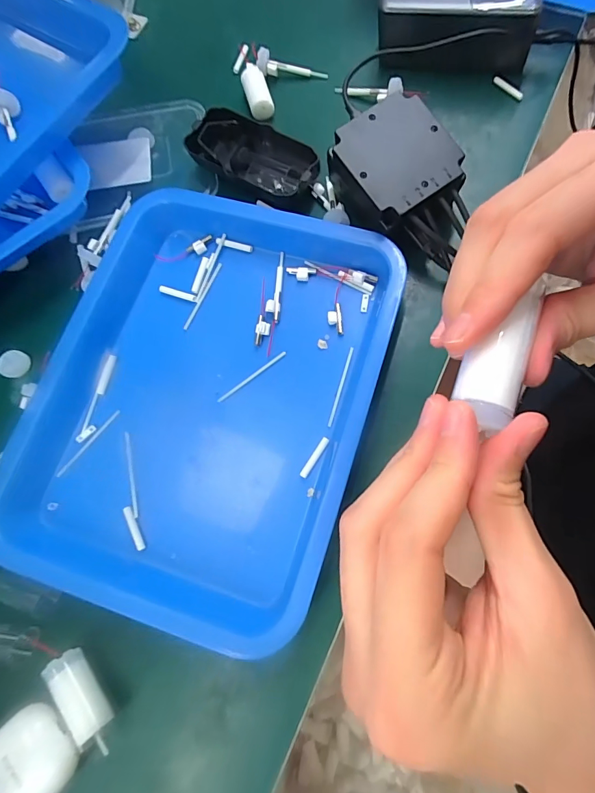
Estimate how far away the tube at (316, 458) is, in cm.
28.3
